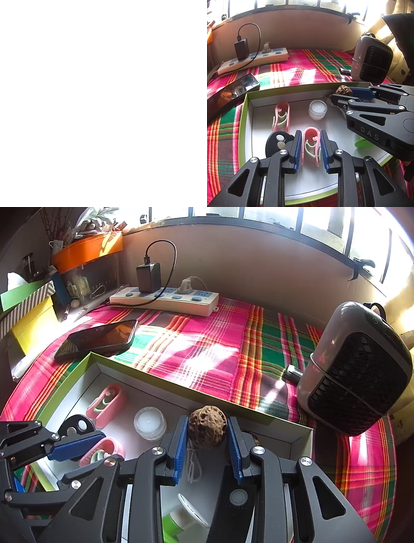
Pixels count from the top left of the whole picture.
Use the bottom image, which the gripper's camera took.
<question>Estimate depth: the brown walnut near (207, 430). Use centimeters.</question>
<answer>10.1</answer>
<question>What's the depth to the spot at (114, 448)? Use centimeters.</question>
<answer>10.7</answer>
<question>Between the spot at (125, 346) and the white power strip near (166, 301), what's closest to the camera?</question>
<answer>spot at (125, 346)</answer>
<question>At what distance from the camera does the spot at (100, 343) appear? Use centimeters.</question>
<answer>20.0</answer>
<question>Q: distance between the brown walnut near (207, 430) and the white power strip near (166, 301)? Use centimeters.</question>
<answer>26.4</answer>
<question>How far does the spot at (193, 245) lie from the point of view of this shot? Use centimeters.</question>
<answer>31.1</answer>
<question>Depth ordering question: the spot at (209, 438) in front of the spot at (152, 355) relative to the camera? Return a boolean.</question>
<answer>True</answer>
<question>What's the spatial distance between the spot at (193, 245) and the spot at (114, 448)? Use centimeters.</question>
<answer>46.5</answer>
